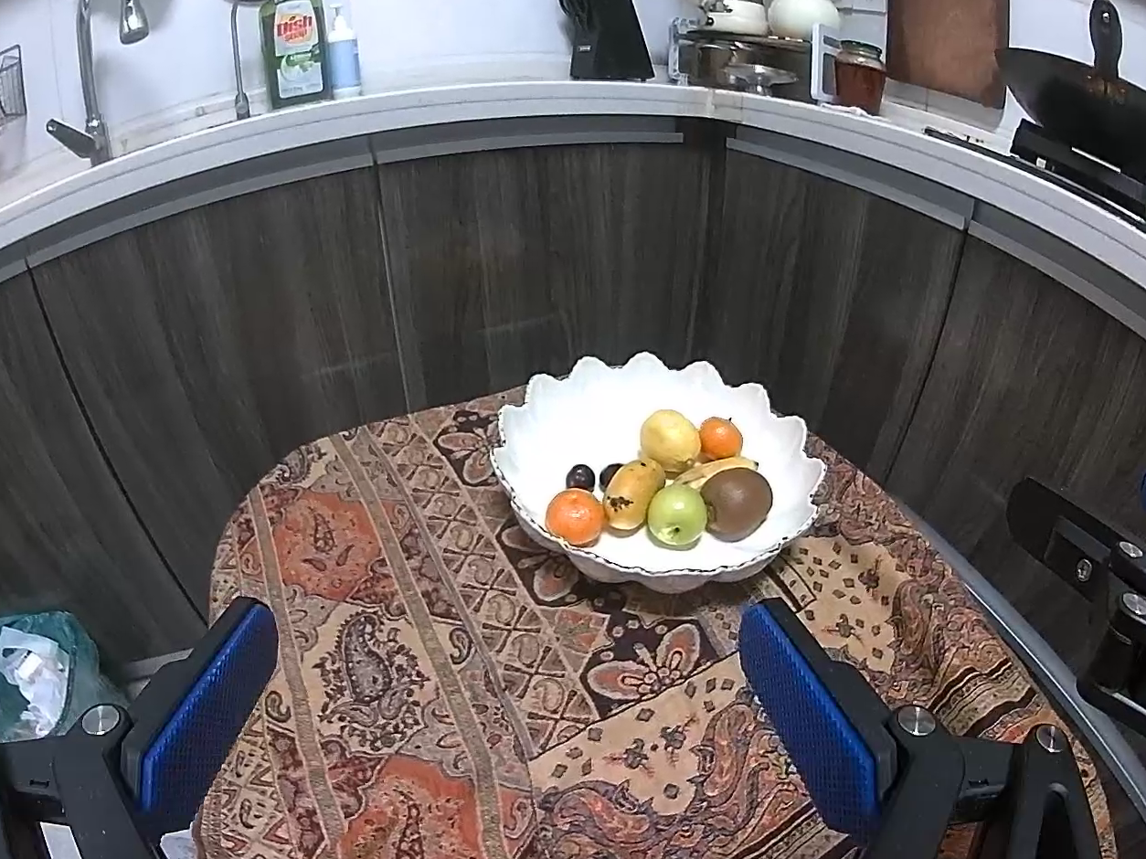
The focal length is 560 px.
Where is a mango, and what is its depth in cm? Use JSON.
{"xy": [634, 495], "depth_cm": 43.8}
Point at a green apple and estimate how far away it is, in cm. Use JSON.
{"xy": [677, 516], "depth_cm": 42.5}
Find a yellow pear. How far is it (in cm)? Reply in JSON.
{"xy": [668, 439], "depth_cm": 49.0}
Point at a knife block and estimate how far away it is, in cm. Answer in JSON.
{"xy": [611, 37], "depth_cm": 91.5}
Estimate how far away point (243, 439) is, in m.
0.640
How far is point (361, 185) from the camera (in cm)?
53.2
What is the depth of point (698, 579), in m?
0.357
